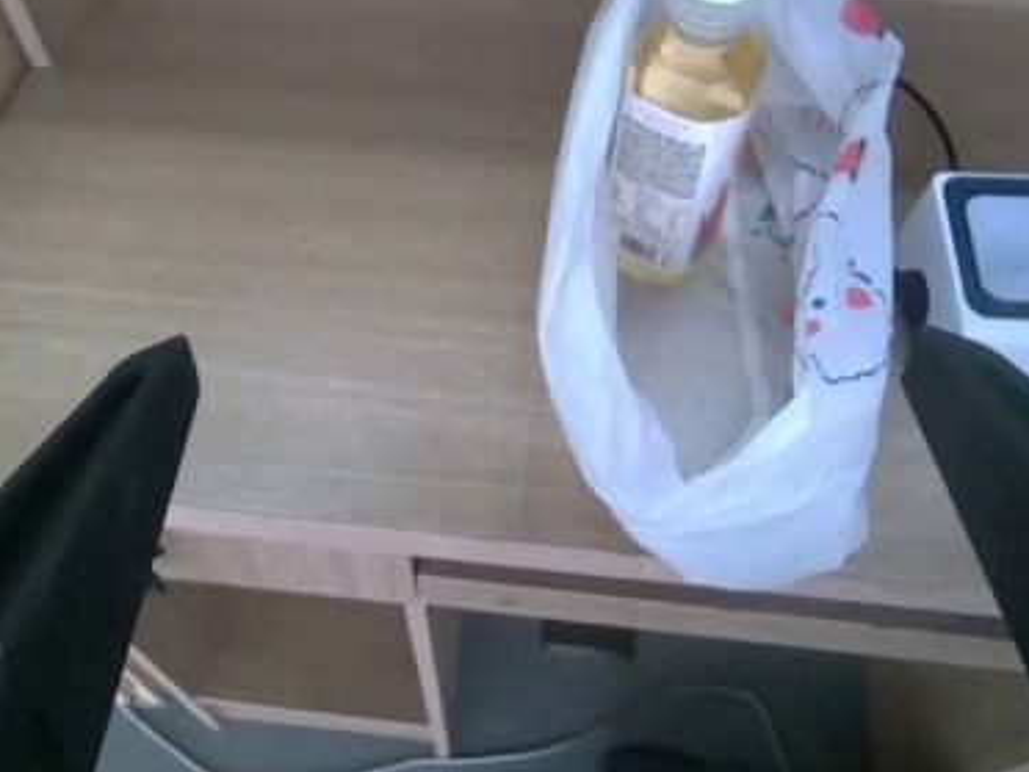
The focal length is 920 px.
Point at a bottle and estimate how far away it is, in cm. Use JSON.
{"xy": [698, 59], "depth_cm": 40.8}
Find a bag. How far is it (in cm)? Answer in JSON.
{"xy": [717, 377], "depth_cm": 48.5}
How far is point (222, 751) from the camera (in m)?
1.025
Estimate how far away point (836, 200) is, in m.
0.419
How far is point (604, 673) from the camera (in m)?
1.063
